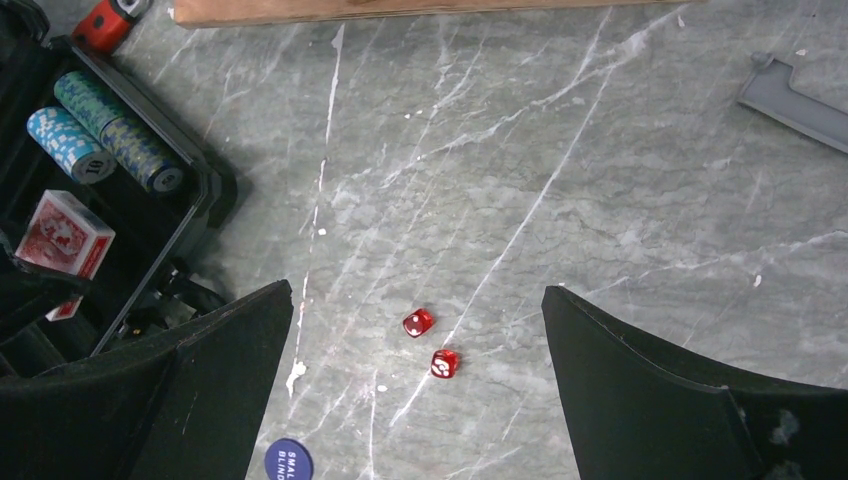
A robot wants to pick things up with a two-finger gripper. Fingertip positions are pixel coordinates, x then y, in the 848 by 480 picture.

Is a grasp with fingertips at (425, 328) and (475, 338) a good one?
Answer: No

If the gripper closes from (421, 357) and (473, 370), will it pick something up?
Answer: Yes

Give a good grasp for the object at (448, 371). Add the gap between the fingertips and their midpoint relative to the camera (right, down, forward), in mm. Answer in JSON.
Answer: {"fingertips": [[422, 356], [472, 365]], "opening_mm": 41, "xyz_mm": [13, 98, 348]}

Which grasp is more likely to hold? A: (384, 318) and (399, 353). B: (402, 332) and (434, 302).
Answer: B

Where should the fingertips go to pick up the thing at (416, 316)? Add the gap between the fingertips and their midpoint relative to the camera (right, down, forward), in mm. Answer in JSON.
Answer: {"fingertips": [[401, 333], [441, 308]], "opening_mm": 41, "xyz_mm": [-9, 67, 352]}

